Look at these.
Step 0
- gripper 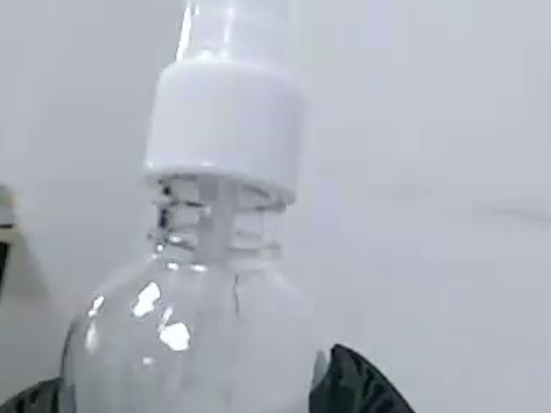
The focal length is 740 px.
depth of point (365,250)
33.0 inches.

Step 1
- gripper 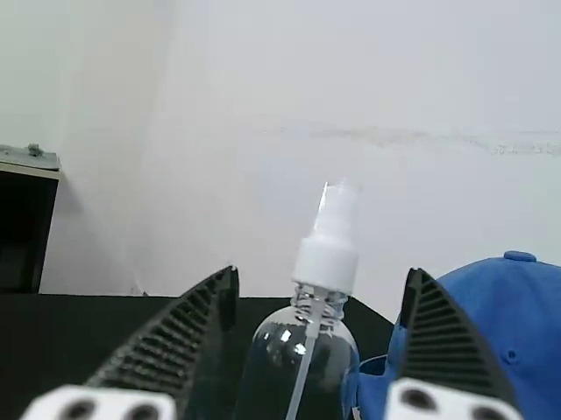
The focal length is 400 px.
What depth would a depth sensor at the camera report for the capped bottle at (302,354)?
5.2 inches.

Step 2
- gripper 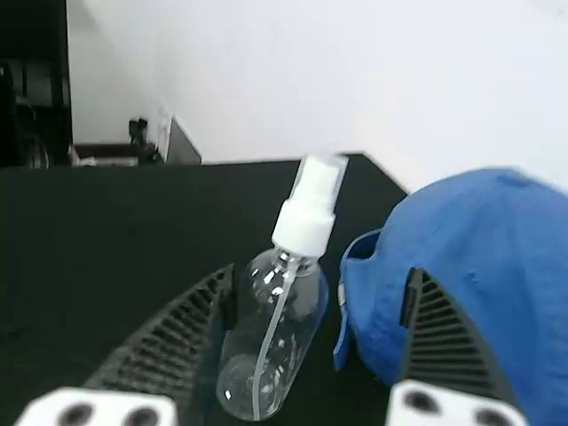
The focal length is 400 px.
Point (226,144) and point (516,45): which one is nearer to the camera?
Point (516,45).

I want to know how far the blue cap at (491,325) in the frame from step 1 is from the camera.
7.6 inches.

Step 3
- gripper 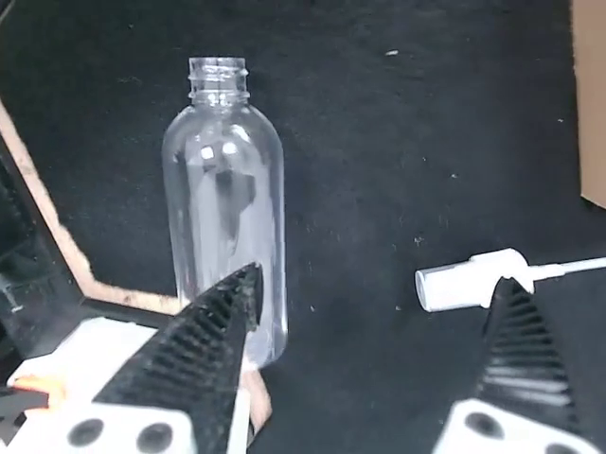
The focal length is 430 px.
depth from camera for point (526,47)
6.4 inches.

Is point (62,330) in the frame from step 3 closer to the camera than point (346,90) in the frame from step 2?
Yep.

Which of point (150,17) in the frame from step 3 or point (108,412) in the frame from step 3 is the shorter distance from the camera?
Point (108,412) in the frame from step 3.

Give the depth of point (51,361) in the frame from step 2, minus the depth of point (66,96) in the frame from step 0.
-60.5 inches.

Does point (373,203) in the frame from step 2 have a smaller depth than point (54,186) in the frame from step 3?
Nope.

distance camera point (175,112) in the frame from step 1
45.7 inches.

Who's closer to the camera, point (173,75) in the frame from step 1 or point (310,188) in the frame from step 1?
Point (310,188) in the frame from step 1.

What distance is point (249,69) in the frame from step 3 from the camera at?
6.4 inches.

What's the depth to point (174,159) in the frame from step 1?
43.9 inches.

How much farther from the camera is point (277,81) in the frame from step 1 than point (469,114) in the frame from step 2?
15.1 inches.

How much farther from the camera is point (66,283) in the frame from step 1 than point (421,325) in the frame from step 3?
54.8 inches.

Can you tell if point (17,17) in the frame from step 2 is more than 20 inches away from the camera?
Yep.

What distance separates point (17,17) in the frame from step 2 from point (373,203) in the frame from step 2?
55.2 inches.

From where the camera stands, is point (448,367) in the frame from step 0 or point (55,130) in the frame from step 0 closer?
Point (448,367) in the frame from step 0.

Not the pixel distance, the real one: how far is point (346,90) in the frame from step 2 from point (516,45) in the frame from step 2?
8.6 inches.

